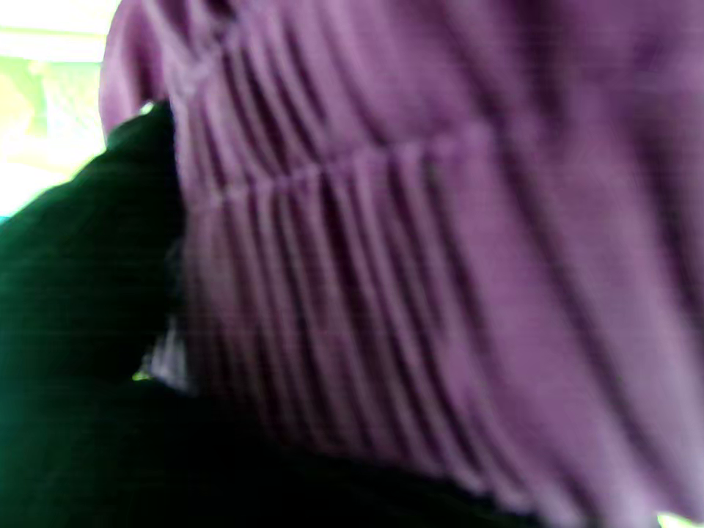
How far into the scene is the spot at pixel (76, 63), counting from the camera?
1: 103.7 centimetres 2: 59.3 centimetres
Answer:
2
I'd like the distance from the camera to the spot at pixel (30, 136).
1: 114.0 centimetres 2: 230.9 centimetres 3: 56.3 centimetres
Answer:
3
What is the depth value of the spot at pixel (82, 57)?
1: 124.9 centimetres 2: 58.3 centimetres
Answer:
2
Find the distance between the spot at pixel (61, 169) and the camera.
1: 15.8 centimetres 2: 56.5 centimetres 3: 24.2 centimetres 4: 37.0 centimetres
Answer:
2
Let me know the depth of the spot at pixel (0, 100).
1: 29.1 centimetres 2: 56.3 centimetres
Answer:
2
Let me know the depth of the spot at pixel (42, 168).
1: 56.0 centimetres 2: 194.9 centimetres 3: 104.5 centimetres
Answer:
1
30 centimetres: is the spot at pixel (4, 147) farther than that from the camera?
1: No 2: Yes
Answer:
2
